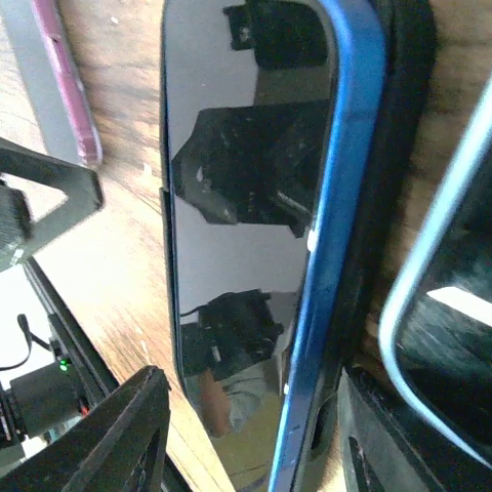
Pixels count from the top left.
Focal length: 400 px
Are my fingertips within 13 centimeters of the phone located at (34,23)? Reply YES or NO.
NO
